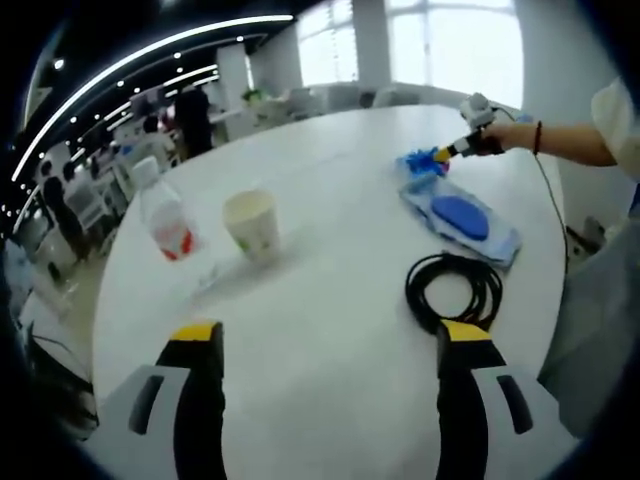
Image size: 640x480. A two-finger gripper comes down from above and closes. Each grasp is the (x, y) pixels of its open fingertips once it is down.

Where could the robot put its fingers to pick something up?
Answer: [[222, 237], [285, 212]]

